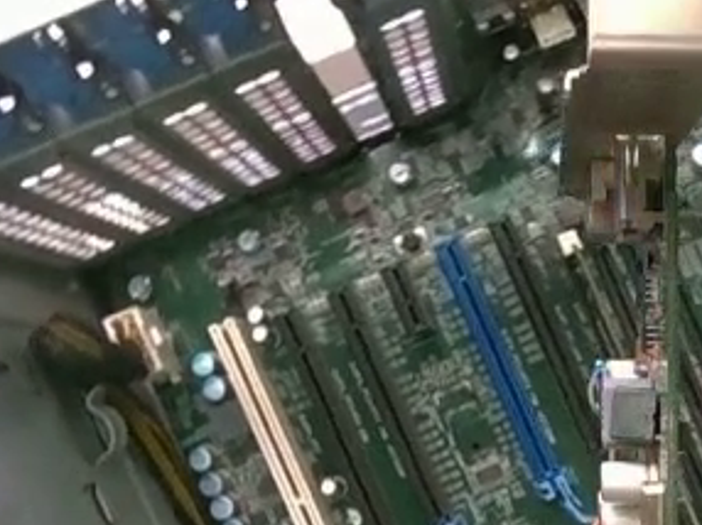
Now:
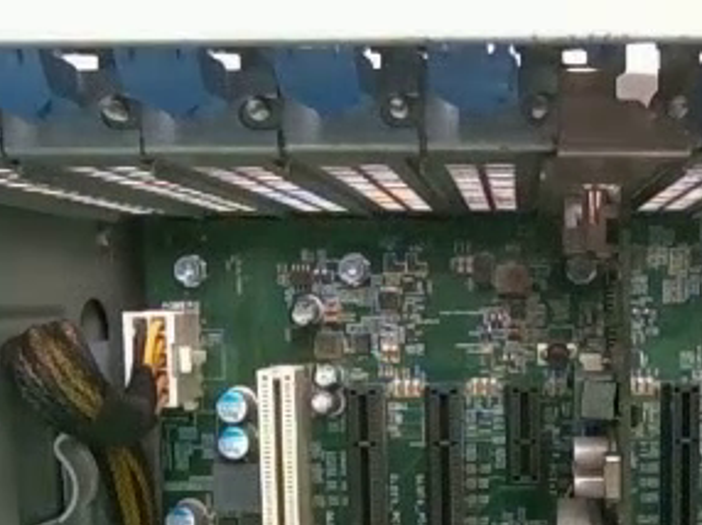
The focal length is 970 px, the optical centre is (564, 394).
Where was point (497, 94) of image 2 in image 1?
[232, 20]
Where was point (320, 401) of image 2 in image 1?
[258, 333]
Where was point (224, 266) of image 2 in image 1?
[161, 275]
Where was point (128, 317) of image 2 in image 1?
[107, 323]
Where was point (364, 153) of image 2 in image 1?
[180, 92]
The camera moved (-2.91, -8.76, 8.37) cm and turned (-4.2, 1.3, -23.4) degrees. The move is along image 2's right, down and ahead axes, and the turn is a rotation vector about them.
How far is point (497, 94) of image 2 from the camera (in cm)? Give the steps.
Same point in image 1: (232, 20)
Lens distortion: small
With the camera's turn undone = (232, 20) rotated by (4.2, -1.3, 23.4) degrees = (394, -177)
Shift in y = -177 - 94 = -271 px
Pixels from centre = -177 - 394 = -571 px
Depth = (focal length * move down - pixels from centre * move ahead) / shift = (970 * (-8.76) - (-571) * 8.37) / (-271) = (-8497.2 - (-4779.27)) / (-271) = -3717.93 / (-271) = 13.7 cm
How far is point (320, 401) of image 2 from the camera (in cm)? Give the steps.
Same point in image 1: (258, 333)
Lens distortion: small
With the camera's turn undone = (258, 333) rotated by (4.2, -1.3, 23.4) degrees = (295, 139)
Shift in y = 139 - 401 = -262 px
Pixels from centre = 139 - 394 = -255 px
Depth = (focal length * move down - pixels from centre * move ahead) / shift = (970 * (-8.76) - (-255) * 8.37) / (-262) = (-8497.2 - (-2134.35)) / (-262) = -6362.85 / (-262) = 24.3 cm
